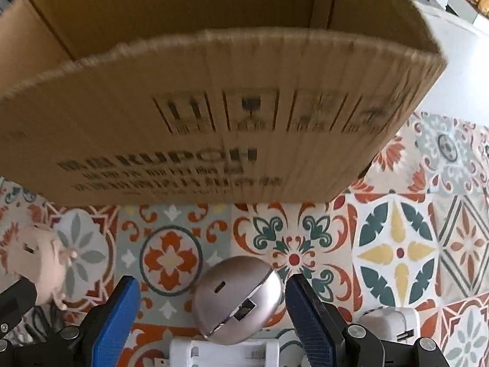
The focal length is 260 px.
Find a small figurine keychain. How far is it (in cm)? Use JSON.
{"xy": [37, 255], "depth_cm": 17.3}
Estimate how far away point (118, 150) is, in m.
0.109
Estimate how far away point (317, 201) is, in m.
0.183
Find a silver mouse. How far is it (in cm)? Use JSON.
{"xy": [237, 295], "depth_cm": 15.3}
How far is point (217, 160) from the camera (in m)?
0.117
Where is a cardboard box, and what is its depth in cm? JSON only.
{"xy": [225, 61], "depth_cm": 5.9}
